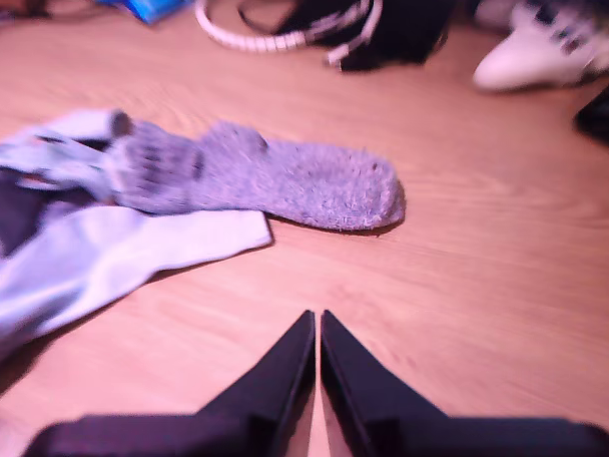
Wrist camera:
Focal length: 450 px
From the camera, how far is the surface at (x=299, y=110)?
Roughly 445 mm.
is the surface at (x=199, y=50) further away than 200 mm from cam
Yes.
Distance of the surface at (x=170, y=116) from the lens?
Roughly 453 mm.
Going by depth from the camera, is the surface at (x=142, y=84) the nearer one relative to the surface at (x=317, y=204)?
No.
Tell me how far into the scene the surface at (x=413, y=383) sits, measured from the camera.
Roughly 271 mm.
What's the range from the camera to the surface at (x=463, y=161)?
Roughly 385 mm.
